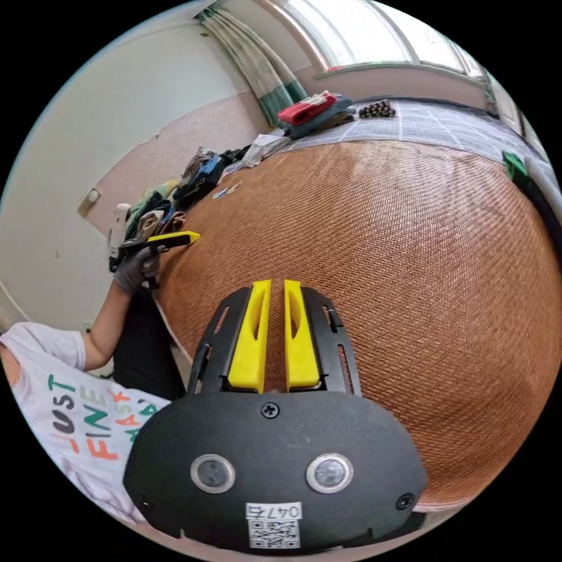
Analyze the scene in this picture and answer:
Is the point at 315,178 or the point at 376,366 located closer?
the point at 376,366

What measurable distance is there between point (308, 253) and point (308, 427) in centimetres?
19.3

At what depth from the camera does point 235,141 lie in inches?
45.99

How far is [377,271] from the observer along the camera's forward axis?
15.8 cm

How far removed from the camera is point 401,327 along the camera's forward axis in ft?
0.405

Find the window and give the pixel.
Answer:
[374, 35]

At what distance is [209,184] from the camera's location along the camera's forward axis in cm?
63.6

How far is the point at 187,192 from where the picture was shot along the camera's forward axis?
0.639 metres

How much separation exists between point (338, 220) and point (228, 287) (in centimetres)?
19.1

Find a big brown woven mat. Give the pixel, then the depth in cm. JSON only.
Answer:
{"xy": [398, 281], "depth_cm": 14.3}

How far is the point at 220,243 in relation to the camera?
1.068 ft

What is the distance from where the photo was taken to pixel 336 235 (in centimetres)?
20.5

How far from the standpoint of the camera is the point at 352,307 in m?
0.153

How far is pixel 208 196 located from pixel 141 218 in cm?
30.1

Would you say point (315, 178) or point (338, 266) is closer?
point (338, 266)

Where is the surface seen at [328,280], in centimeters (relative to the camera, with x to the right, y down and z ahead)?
(5.2, -0.7, 17.9)

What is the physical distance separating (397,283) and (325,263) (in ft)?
0.277

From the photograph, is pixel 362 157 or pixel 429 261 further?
pixel 362 157

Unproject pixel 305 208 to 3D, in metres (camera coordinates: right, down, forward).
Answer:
(0.040, -0.134, 0.264)
